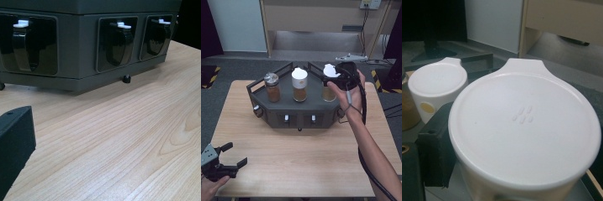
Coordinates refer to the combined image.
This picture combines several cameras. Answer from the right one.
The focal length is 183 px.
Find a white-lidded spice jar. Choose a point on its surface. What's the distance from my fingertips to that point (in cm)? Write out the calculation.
Where the fingertips would meet: at (514, 114), depth ≈ 11.2 cm
White-lidded spice jar: at (524, 121), depth ≈ 7.4 cm
Forward = object depth - fingertip depth = 7.4 - 11.2 = -3.8 cm
Right of the fingertips ≈ 0.1 cm
Down from the fingertips ≈ 0.0 cm
Total distance = √(forward² + right² + down²) = √((-3.8)² + 0.1² + 0.0²) = 3.8 cm
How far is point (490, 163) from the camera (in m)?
0.061
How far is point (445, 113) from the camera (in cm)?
8.8
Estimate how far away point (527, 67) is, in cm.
10.5
